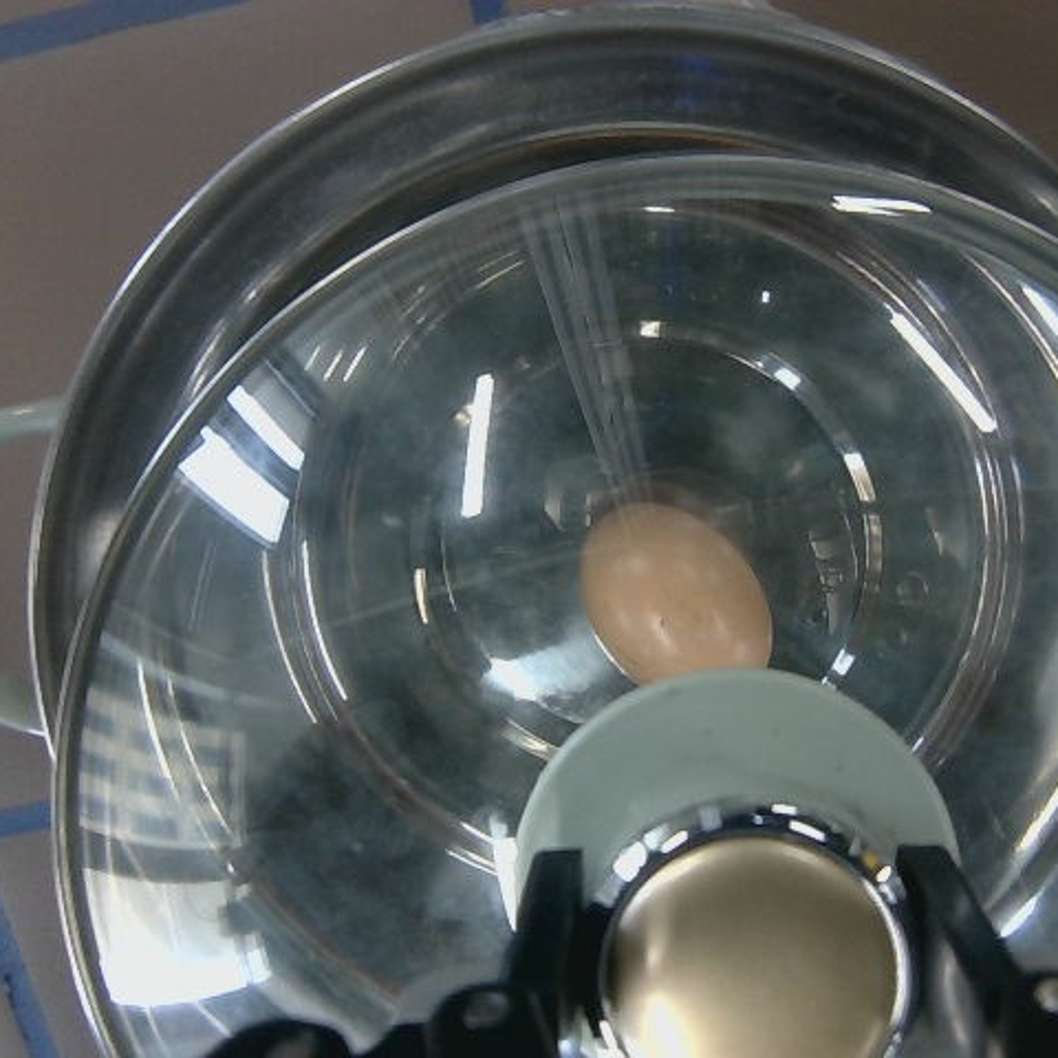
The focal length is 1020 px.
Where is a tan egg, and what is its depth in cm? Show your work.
Pixel: (673, 596)
Edges: (585, 600), (753, 577)
Apparent size = sqrt((753 - 585)^2 + (600 - 577)^2) = 170 px
True size ≈ 4.5 cm
Distance = focal length * true size / apparent size = 1020 * 4.5 / 170 = 27.0 cm
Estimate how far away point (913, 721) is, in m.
0.266
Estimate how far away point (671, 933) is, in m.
0.137
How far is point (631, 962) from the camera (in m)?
0.137
